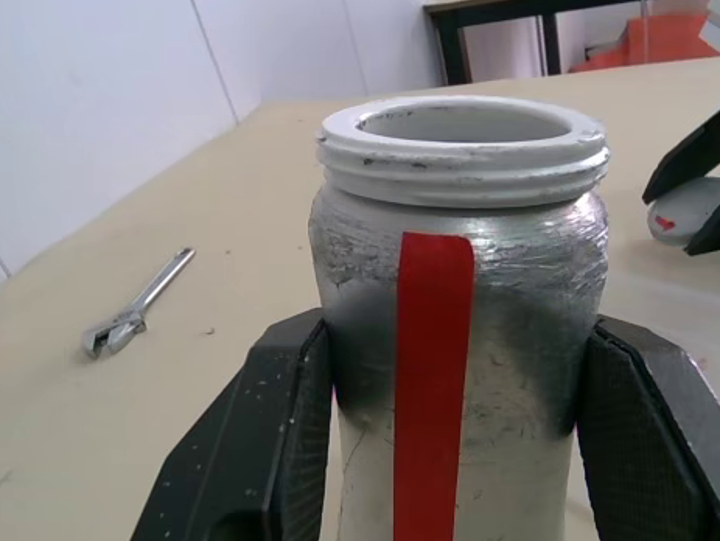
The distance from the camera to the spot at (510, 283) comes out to 2.9 inches.
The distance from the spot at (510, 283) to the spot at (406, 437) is 1.0 inches.
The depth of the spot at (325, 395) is 3.6 inches.
